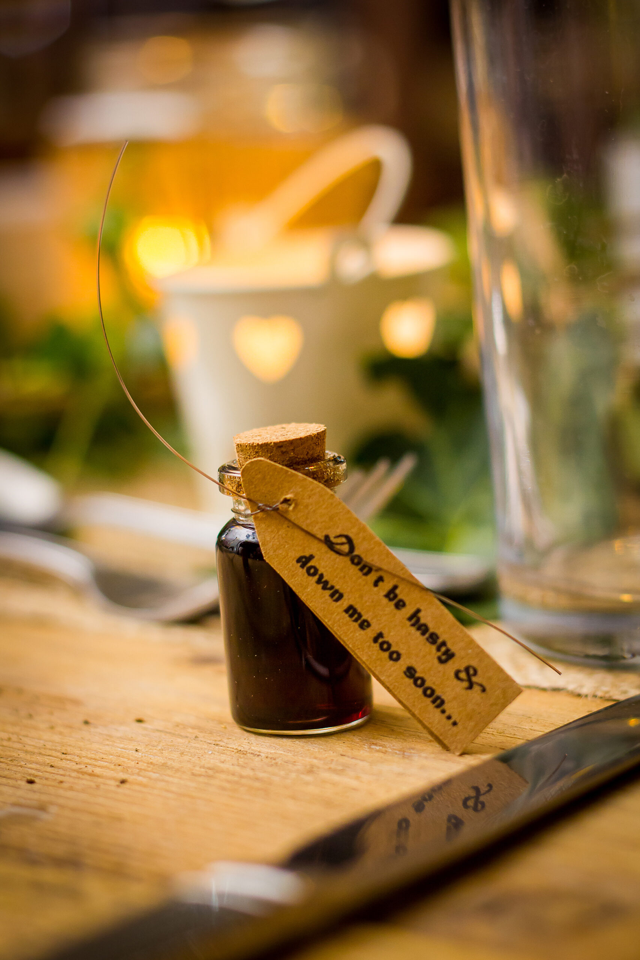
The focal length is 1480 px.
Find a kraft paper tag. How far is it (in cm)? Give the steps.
Pixel: (377, 608)
Endpoints: (245, 464), (486, 723)
Apparent size = √((486 - 245)² + (723 - 464)²) = 354 px
Physical size ≈ 6.5 cm
Distance from the camera = focal length · physical size / apparent size = 1480 · 6.5 / 354 = 27.2 cm
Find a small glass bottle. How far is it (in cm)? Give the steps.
Pixel: (276, 617)
Endpoints: (259, 430), (297, 732)
Apparent size = √((297 - 259)² + (732 - 430)²) = 304 px
Physical size ≈ 5.7 cm
Distance from the camera = focal length · physical size / apparent size = 1480 · 5.7 / 304 = 27.8 cm
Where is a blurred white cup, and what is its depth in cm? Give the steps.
Pixel: (302, 311)
Endpoints: (193, 455), (409, 156)
Apparent size = √((409 - 193)² + (455 - 156)²) = 369 px
Physical size ≈ 10.6 cm
Distance from the camera = focal length · physical size / apparent size = 1480 · 10.6 / 369 = 42.5 cm
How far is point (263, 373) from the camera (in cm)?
42.1
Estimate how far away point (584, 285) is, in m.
0.31
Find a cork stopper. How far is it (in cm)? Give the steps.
Pixel: (283, 444)
Endpoints: (235, 446), (325, 441)
Apparent size = √((325 - 235)² + (446 - 441)²) = 90 px
Physical size ≈ 1.7 cm
Distance from the camera = focal length · physical size / apparent size = 1480 · 1.7 / 90 = 28.0 cm
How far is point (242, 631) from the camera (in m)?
0.28
